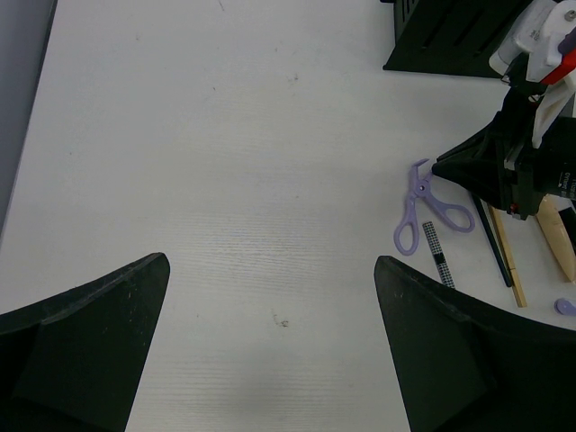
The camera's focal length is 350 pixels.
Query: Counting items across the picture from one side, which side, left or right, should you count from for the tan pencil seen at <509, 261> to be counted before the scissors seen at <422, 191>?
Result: right
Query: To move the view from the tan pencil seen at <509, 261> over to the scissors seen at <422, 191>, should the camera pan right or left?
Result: left
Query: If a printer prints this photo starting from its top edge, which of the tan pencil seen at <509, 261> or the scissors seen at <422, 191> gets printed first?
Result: the scissors
